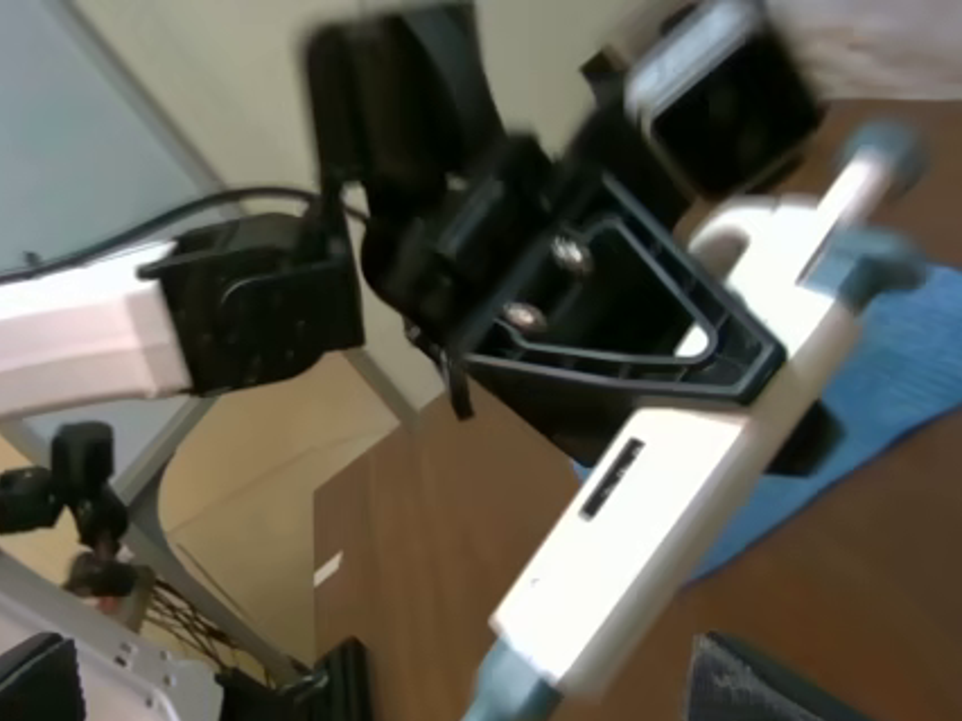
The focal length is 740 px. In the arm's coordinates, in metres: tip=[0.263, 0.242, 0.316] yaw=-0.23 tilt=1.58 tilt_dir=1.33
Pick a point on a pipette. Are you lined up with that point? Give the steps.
Pipette: at (653, 532)
Where the gripper would land if it went straight down: below the picture
Gap right in the picture ≈ 0.031 m
Gap up in the picture ≈ 0.070 m
Picture right, in the arm's axes = (cos(yaw), sin(yaw)) = (cos(-0.23), sin(-0.23)) = (0.974, -0.228)
Picture up, in the arm's axes = (-sin(yaw), cos(yaw)) = (0.228, 0.974)
Move = gap right × picture right + gap up × picture up = 0.031 × (0.974, -0.228) + 0.070 × (0.228, 0.974) = (0.046, 0.061) m
New position = tip + move = (0.263, 0.242) + (0.046, 0.061) = (0.309, 0.303) m
Distance to move = √(0.046² + 0.061²) = 0.076 m
Lined up (within 0.02 m)? 0.076 ≥ 0.02, so no
